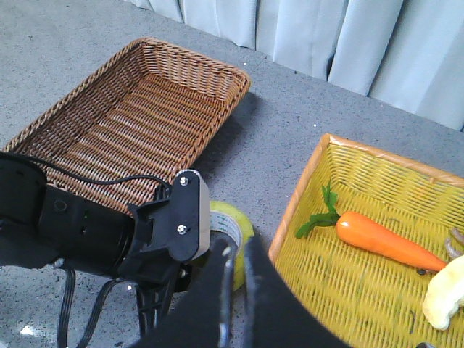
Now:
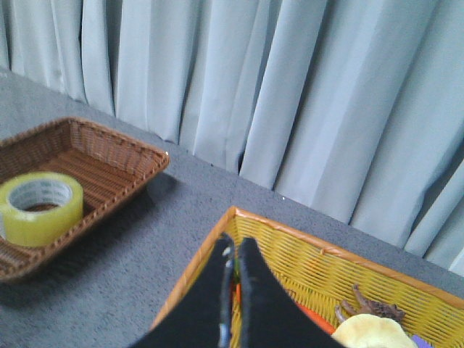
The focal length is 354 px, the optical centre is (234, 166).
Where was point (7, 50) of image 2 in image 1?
out of view
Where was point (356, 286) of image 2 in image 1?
out of view
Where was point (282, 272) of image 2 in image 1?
[383, 200]
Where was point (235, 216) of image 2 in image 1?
[329, 144]
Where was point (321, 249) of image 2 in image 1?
[431, 177]
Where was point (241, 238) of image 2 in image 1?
[337, 166]
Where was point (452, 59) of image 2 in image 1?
out of view
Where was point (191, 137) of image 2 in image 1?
[269, 41]
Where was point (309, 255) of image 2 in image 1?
[416, 183]
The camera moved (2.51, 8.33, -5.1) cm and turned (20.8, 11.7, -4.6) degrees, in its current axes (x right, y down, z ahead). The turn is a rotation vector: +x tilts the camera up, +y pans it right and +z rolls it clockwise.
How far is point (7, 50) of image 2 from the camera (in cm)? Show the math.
Match in image 1: out of view, so can't triangulate
Estimated depth ≈ 91.9 cm
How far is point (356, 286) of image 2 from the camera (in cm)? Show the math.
Match in image 1: out of view, so can't triangulate
Estimated depth ≈ 50.2 cm
